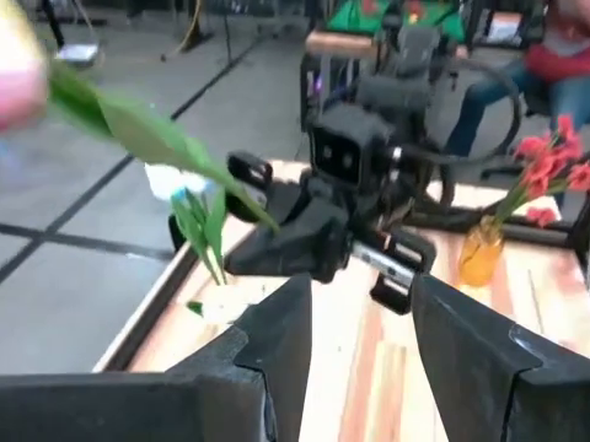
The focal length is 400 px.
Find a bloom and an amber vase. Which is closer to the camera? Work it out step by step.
Bloom: pixel (541, 216), depth: about 52.4 cm
Amber vase: pixel (482, 251), depth: about 68.0 cm
Comparison: 52.4 < 68.0
Closer: bloom
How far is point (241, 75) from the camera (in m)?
3.835
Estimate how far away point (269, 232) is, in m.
0.256
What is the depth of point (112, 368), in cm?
57.0
